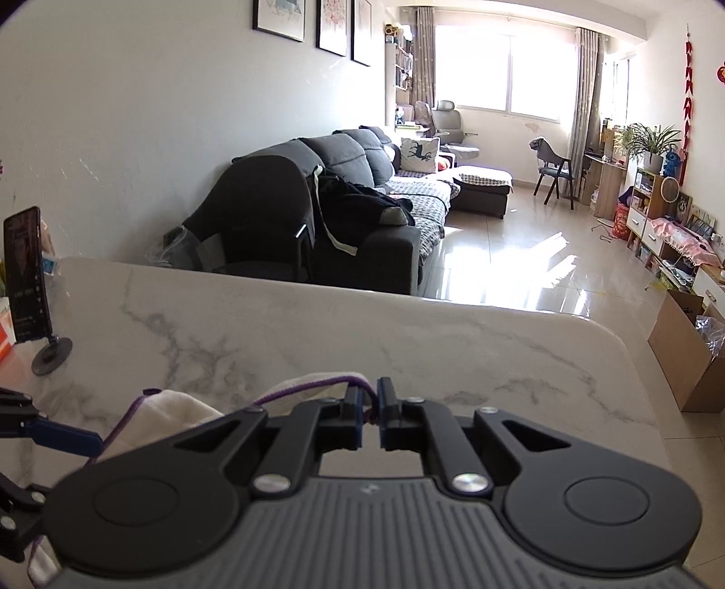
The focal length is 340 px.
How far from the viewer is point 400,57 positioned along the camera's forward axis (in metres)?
3.314

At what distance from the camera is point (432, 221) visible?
1840mm

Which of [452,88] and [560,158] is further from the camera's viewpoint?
[452,88]

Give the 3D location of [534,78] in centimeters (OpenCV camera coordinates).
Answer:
(216.2, -301.7, 341.7)

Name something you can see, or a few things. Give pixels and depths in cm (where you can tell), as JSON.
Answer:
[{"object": "cardboard box", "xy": [688, 349]}, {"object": "dark sofa", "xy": [396, 253], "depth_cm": 113.3}, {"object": "purple-edged towel", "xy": [181, 407]}, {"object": "round stand", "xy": [53, 358]}]

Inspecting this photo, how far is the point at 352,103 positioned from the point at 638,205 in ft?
9.197

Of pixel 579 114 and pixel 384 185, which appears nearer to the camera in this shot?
pixel 384 185

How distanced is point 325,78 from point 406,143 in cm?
120.0

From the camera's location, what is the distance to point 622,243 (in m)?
2.697

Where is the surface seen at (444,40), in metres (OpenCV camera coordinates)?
(0.966, -3.566, 3.490)

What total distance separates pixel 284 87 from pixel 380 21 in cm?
221.9

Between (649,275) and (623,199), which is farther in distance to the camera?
(623,199)

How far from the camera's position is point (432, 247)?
5.260ft

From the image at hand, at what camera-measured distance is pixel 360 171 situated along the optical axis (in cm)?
206.8

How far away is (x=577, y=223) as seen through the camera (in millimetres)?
3083

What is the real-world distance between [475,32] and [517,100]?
44.55 inches

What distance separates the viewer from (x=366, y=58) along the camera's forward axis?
2556 mm

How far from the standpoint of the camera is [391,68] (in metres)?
3.198
